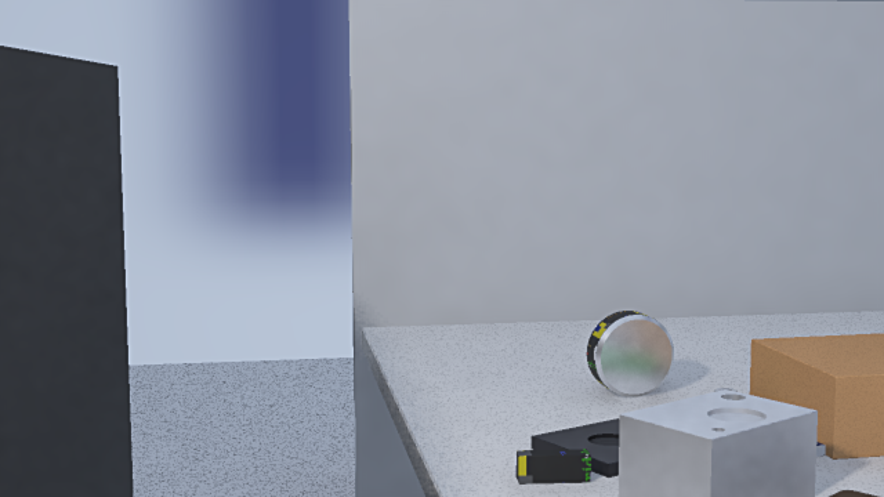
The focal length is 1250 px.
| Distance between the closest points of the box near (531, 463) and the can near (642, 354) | 25.1 cm |
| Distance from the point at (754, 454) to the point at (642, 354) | 35.7 cm |
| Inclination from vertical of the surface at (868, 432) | 0 deg |
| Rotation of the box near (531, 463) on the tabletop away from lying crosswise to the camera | 4 deg |
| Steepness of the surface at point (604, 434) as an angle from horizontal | 6 deg |
